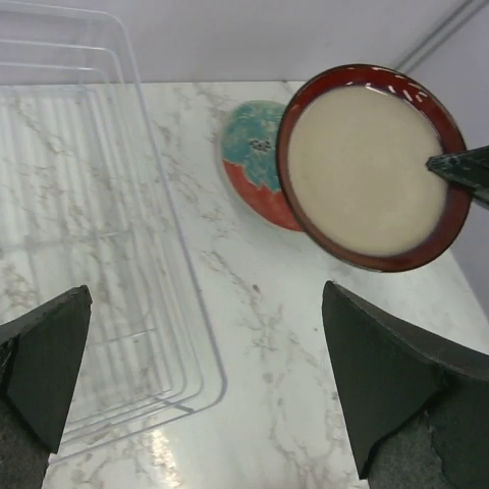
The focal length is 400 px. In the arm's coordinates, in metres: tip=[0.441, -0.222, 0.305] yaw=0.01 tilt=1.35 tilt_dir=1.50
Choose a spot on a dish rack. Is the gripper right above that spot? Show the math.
Dish rack: pixel (14, 97)
Going straight down, the gripper lands at: (99, 386)
Gap right in the image ≈ -0.139 m
Gap up in the image ≈ 0.314 m
Image right, in the arm's axes = (cos(yaw), sin(yaw)) = (cos(0.01), sin(0.01)) = (1.000, 0.010)
Image up, in the arm's axes = (-sin(yaw), cos(yaw)) = (-0.010, 1.000)
Move = gap right * image right + gap up * image up = -0.139 * (1.000, 0.010) + 0.314 * (-0.010, 1.000) = (-0.142, 0.313) m
New position = tip + move = (0.441, -0.222) + (-0.142, 0.313) = (0.299, 0.091) m
Distance to move = sqrt((-0.142)^2 + 0.313^2) = 0.344 m
Lined up (within 0.02 m)? 0.344 >= 0.02, so no
